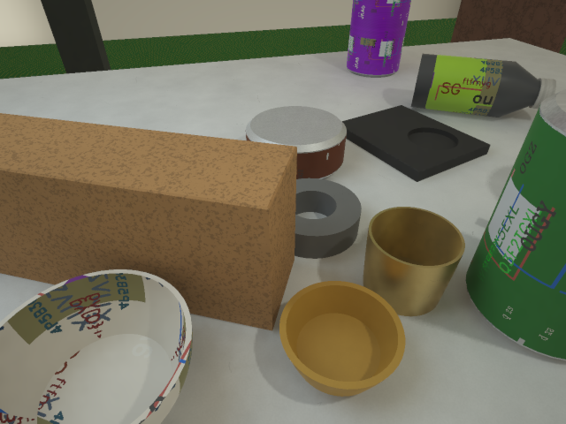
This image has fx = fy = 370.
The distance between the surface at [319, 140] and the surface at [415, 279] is 14.3cm.
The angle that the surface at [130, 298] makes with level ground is 71°.
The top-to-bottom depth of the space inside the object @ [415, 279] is 3.6cm.
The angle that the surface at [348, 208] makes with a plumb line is 90°.
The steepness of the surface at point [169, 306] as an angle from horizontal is 76°.
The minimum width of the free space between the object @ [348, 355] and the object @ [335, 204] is 3.6cm.
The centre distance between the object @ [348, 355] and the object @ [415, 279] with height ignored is 5.9cm.
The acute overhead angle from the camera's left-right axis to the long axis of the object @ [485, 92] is 19°.
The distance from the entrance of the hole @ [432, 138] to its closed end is 0.5cm.
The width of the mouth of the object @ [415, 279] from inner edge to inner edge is 4.5cm.
